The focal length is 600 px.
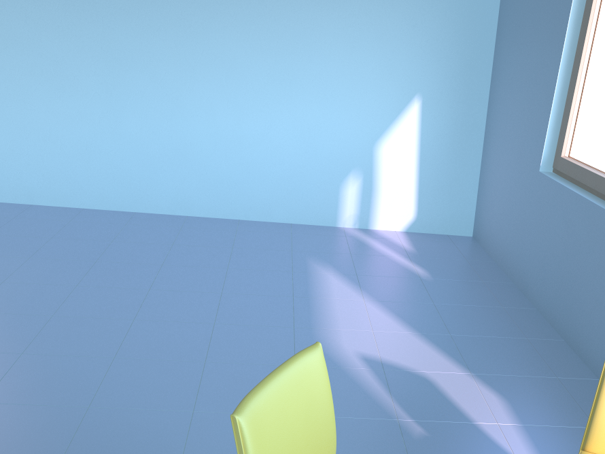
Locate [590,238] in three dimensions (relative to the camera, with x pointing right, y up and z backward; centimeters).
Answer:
(134, -6, -282)

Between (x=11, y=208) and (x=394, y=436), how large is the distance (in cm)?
341

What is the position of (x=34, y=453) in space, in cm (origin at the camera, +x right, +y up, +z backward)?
(-89, -75, -199)

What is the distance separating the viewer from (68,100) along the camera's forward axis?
14.0 feet

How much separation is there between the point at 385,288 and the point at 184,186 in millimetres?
1777

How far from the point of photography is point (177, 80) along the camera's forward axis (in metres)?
4.21

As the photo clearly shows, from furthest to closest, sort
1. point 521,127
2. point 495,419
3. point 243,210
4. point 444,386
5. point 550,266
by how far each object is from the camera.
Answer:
point 243,210 → point 521,127 → point 550,266 → point 444,386 → point 495,419

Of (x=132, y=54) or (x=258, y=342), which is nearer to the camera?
(x=258, y=342)

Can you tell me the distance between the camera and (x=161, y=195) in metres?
4.46

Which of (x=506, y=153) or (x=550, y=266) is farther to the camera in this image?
(x=506, y=153)

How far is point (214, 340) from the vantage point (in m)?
2.78

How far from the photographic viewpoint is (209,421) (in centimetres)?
222

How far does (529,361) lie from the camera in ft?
9.17

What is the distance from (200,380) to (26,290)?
1.26 m

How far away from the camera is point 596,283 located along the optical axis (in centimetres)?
274

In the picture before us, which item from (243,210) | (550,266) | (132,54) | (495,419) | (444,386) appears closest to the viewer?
(495,419)

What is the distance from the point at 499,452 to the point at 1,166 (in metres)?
3.91

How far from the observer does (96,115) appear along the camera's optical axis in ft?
14.1

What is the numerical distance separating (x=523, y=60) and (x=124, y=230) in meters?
2.82

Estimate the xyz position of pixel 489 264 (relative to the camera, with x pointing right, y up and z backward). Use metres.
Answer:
(1.23, -0.25, -3.96)

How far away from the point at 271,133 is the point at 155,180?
0.93 meters

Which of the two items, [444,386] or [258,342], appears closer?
[444,386]

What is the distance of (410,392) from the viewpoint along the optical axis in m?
2.48
